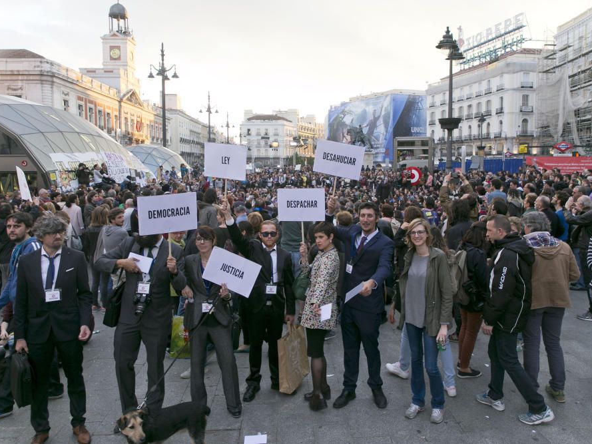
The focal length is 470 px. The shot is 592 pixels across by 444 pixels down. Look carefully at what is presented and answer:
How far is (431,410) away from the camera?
4.18 meters

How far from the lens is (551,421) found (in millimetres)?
3932

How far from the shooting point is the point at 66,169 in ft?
63.4

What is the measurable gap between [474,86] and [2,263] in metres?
60.8

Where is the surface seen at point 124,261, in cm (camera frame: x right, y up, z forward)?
(-139, -32, 387)

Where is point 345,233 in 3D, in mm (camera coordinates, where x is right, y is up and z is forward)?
(566, -135, 5357)

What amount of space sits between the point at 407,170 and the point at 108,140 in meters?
19.2

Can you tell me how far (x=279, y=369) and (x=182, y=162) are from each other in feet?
116

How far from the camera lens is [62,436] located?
12.8 feet

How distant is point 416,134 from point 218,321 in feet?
226

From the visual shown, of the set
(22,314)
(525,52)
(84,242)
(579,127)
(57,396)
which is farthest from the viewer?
(525,52)

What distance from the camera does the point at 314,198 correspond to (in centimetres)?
505

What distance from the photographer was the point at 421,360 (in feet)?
13.2

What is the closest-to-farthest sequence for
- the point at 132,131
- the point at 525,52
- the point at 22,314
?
1. the point at 22,314
2. the point at 525,52
3. the point at 132,131

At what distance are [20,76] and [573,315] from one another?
50816 millimetres

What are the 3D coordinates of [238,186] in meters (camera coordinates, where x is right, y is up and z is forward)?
(-2.60, 1.63, 21.60)

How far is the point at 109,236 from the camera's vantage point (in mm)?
6338

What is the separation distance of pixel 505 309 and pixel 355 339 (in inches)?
51.7

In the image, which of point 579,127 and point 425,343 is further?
point 579,127

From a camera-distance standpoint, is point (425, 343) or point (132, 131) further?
point (132, 131)

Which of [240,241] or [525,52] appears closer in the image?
[240,241]

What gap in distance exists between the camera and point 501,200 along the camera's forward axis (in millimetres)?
6137

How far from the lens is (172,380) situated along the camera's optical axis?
4.95 m
